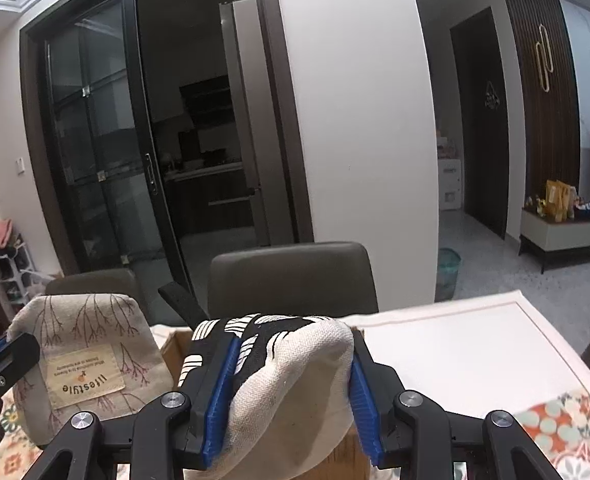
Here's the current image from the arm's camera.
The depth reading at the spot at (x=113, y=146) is 1.43 m.
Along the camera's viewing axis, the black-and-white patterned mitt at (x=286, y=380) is 0.09 m out.
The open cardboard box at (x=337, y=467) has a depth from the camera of 0.21 m.
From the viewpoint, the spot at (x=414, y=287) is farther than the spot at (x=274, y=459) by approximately 1.39 m.
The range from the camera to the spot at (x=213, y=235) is 3.50 m.
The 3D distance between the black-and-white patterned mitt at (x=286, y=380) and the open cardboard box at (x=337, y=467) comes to 0.20 m.
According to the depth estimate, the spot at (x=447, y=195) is 3.30 m from the camera.
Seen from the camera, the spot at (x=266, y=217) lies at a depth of 1.66 m.
